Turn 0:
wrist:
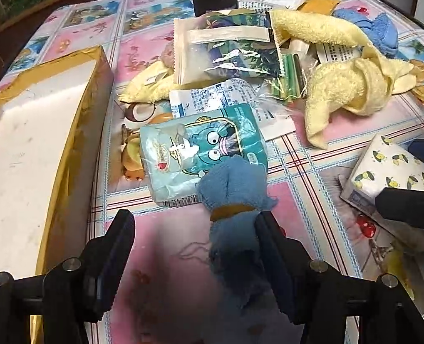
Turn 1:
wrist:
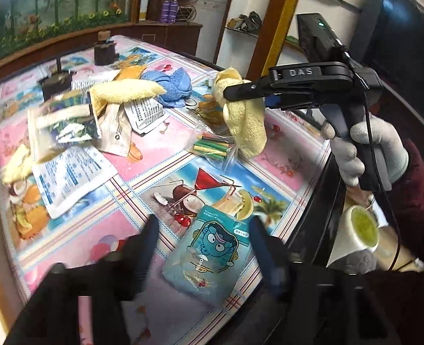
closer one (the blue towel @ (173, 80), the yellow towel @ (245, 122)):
the yellow towel
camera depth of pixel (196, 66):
42 cm
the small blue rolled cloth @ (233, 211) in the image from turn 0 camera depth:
13 cm
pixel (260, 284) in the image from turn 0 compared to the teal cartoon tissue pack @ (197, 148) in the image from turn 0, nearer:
pixel (260, 284) in the image from turn 0
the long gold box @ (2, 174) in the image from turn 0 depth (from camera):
20 cm
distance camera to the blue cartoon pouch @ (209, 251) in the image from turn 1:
15 cm
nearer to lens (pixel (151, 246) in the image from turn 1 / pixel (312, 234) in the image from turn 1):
pixel (151, 246) in the image from turn 1
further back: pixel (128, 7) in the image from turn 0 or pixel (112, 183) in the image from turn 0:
pixel (128, 7) in the image from turn 0
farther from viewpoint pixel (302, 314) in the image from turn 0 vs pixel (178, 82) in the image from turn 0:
pixel (178, 82) in the image from turn 0
